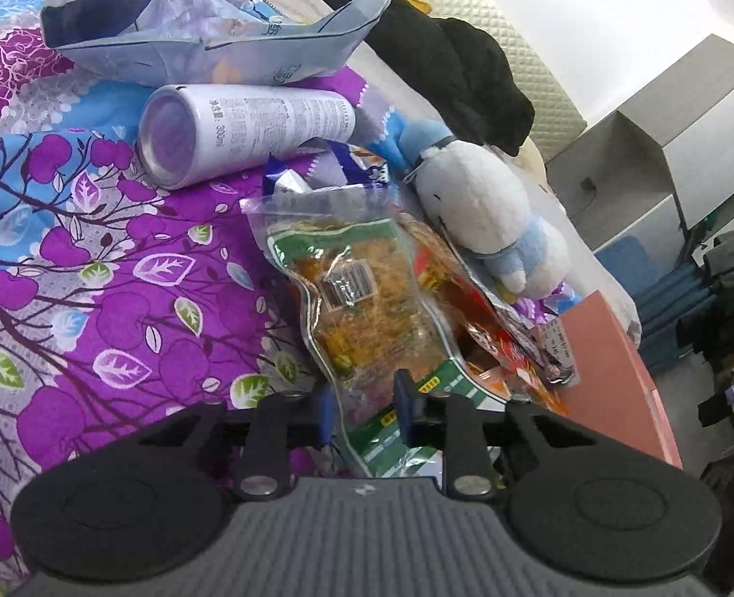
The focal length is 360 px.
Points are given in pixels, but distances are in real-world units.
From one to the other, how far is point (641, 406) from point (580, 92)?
2.085m

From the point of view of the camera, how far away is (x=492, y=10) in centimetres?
125.6

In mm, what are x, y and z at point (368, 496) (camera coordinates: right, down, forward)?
(0, 35, 58)

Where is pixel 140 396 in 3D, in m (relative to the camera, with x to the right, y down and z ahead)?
(-0.079, 0.035, 0.106)

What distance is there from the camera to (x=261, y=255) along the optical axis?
192 millimetres

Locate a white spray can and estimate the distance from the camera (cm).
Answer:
[241,133], 17.9 cm

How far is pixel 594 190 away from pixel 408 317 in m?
2.386

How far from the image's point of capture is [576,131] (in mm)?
1693

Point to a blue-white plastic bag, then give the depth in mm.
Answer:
(212, 41), 153 mm

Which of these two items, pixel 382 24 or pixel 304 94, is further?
pixel 382 24

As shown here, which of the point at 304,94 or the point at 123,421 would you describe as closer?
the point at 123,421

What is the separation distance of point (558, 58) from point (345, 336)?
6.936 feet

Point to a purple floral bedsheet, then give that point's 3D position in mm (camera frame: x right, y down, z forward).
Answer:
(101, 290), at (-104, -3, 114)

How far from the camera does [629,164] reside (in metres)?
1.750

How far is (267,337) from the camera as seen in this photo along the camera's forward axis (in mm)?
164

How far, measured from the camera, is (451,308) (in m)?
0.240

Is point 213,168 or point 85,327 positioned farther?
point 213,168

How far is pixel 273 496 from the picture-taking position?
0.186 feet

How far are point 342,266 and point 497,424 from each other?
0.102 m

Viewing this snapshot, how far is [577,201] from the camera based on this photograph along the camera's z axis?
2.006 metres
